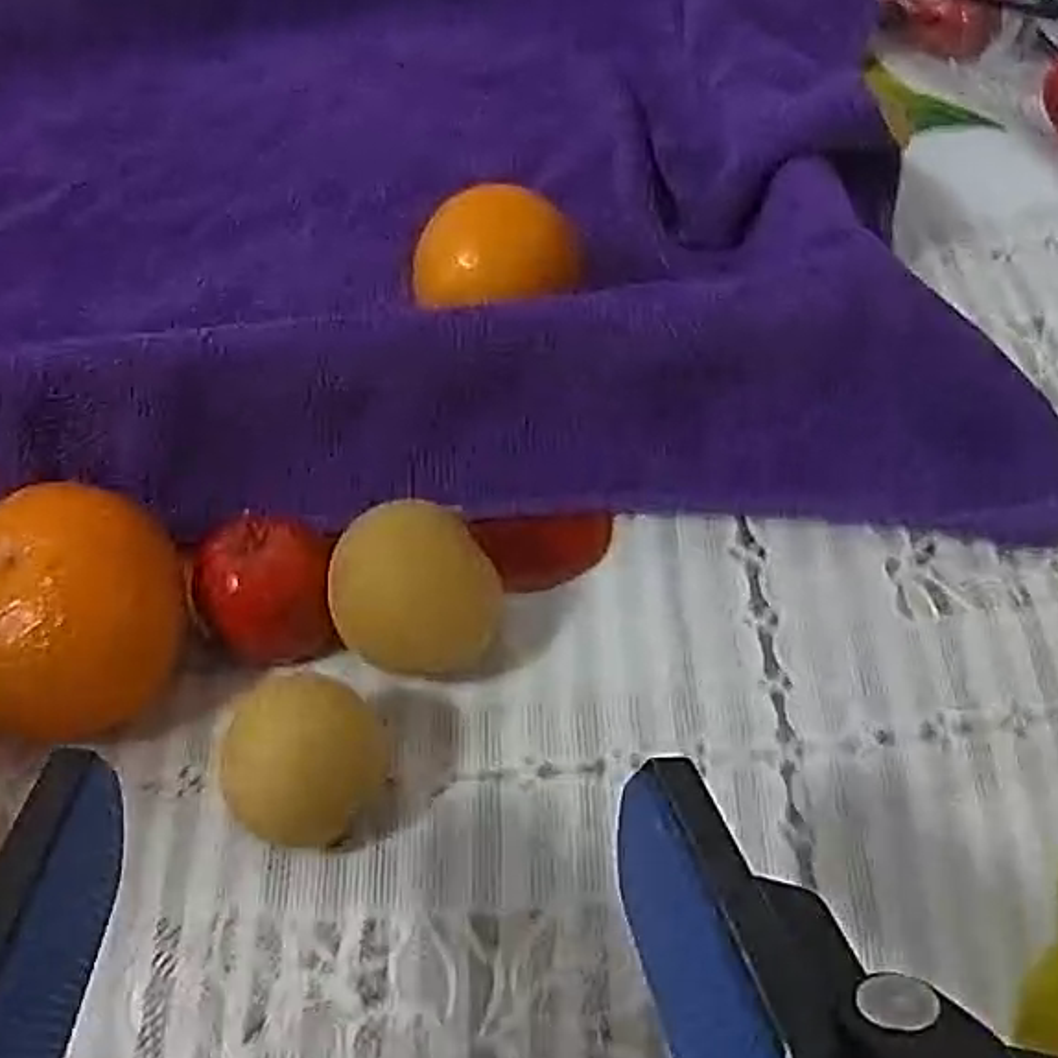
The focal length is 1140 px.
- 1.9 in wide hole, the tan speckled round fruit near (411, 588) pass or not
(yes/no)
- yes
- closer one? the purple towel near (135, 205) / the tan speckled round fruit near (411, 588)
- the tan speckled round fruit
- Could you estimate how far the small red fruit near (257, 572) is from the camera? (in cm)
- ~18.1 cm
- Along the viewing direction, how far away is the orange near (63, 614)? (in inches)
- ~6.6 in
